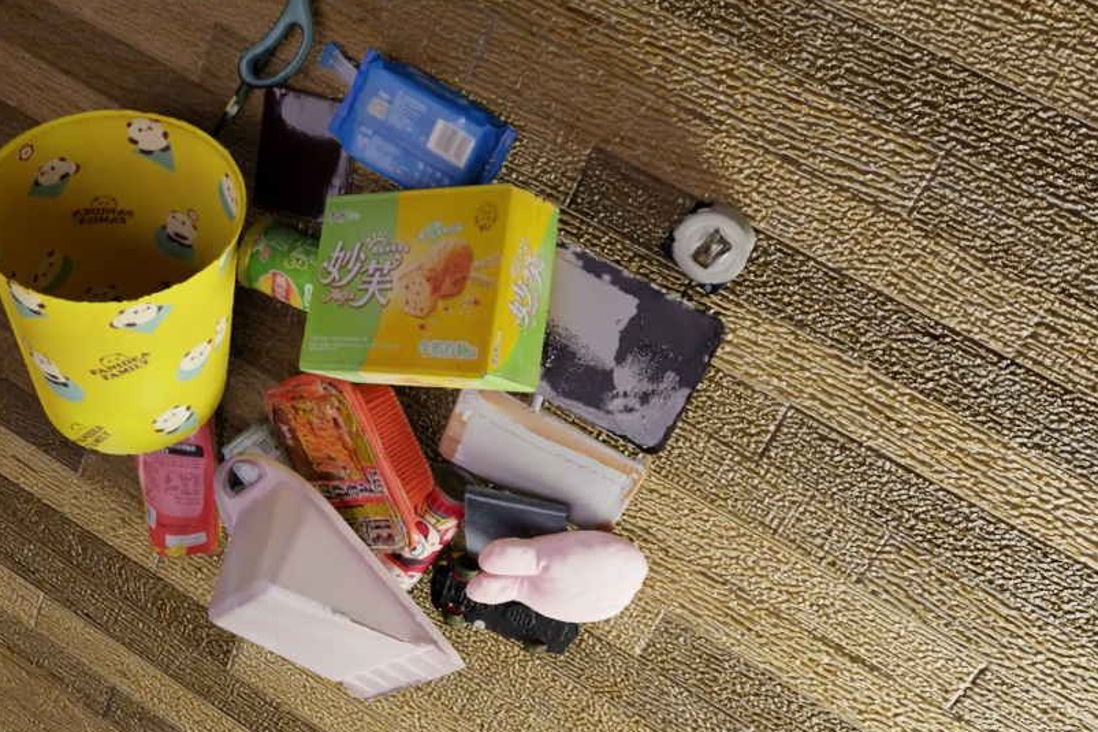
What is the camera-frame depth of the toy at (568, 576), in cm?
114.4
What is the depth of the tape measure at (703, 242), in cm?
104.3
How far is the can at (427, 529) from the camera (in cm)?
123.3
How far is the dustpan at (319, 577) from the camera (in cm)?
124.5
